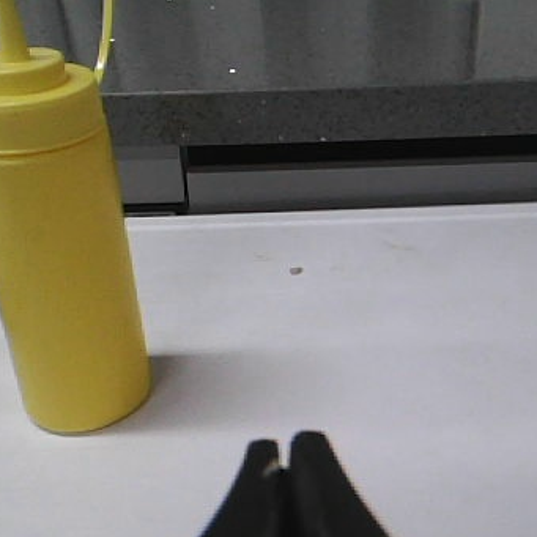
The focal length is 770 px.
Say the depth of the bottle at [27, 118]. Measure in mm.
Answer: Maybe 298 mm.
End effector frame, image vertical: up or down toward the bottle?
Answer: Looks like up.
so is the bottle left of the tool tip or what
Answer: Yes
